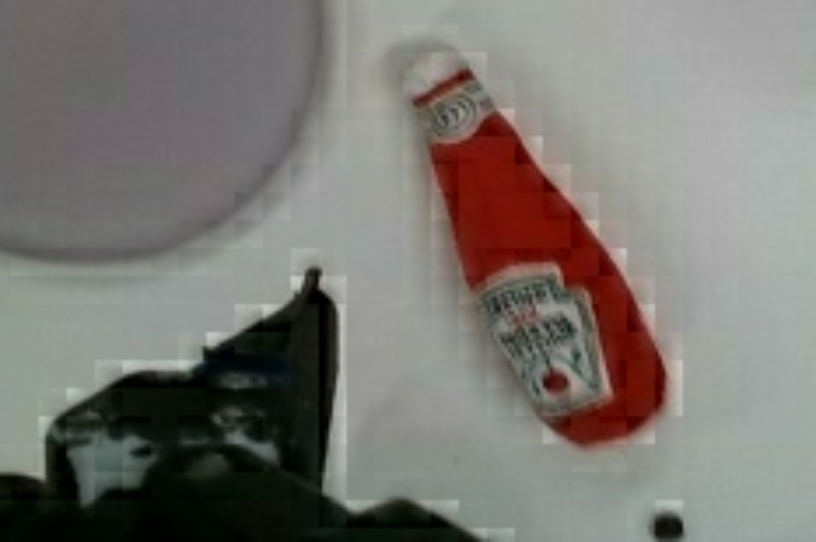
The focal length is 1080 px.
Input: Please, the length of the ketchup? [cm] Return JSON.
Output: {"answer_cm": 19.9}
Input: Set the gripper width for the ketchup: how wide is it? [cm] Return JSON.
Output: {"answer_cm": 5.9}
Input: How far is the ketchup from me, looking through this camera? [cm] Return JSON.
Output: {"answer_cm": 50.3}
